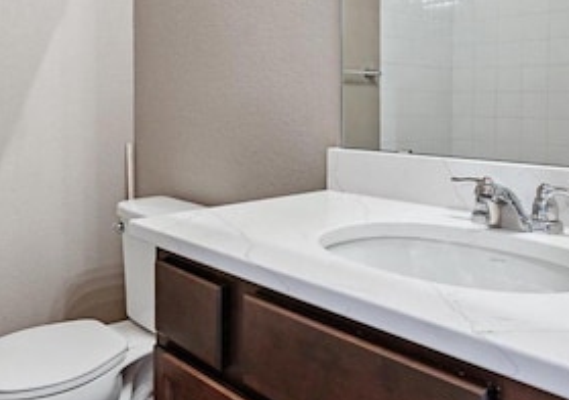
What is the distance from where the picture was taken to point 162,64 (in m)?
1.89

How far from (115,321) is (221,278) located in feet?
4.22

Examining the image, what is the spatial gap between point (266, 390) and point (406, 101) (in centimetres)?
72

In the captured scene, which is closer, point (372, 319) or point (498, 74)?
point (372, 319)

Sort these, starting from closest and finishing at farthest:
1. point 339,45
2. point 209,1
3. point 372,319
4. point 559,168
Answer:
point 372,319 < point 559,168 < point 339,45 < point 209,1

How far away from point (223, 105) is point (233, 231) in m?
0.77

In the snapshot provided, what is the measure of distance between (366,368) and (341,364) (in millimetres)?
37

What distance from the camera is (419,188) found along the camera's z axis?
1258 millimetres

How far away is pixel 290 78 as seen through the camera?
4.93 feet

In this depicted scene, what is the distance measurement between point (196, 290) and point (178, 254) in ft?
0.26

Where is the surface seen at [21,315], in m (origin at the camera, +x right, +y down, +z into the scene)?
(-0.80, 0.34, 1.87)

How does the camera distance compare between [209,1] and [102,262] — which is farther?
[102,262]

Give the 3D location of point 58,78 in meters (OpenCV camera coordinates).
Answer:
(-0.71, -0.38, 1.83)

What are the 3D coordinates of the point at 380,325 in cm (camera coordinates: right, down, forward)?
(10, 13, 70)

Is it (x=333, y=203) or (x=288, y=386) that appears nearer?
(x=288, y=386)

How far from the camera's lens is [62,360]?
146 cm

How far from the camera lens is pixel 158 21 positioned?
1885 mm

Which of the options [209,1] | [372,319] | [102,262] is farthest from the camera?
[102,262]

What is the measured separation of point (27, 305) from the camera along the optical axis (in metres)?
1.88

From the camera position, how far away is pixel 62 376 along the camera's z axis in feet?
4.58

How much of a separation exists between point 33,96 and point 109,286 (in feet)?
2.22

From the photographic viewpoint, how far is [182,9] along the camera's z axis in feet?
5.85

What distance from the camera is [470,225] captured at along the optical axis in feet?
3.55
